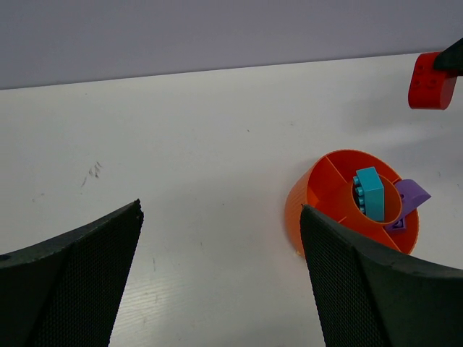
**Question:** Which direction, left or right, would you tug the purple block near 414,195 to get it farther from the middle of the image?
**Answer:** Right.

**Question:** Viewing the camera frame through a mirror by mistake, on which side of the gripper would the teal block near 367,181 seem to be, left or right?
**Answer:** Left.

